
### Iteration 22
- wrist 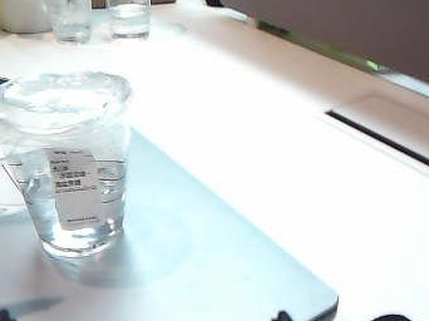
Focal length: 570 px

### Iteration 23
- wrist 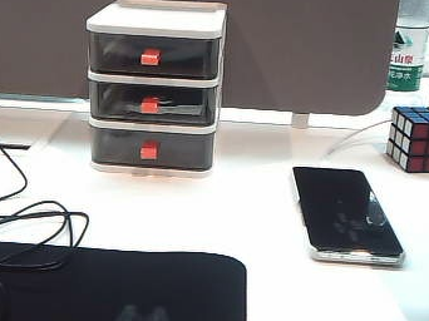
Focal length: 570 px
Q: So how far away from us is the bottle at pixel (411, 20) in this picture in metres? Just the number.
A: 0.813
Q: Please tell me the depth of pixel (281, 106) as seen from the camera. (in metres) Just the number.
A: 0.722
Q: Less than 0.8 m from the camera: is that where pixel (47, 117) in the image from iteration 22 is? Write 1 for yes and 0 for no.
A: 1
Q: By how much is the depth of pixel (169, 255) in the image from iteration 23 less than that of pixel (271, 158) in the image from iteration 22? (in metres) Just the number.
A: 0.144
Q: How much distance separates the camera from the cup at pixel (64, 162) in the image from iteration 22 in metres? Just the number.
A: 0.378
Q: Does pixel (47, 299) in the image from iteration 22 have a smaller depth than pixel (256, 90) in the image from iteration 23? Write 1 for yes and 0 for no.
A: 1
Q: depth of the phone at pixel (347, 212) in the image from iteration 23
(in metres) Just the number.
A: 0.514
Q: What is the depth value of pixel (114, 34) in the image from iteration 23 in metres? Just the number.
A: 0.536
